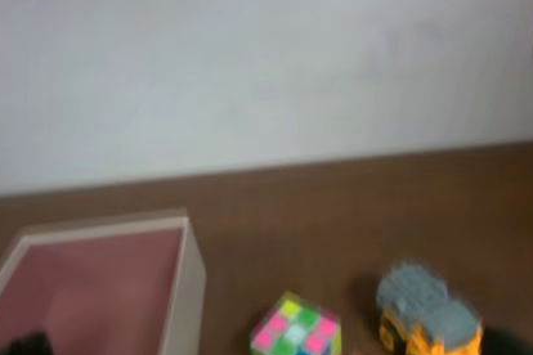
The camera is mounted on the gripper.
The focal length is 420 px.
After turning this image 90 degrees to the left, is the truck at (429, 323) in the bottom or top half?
top

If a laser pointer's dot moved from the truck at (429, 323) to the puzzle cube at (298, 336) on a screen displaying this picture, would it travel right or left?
left

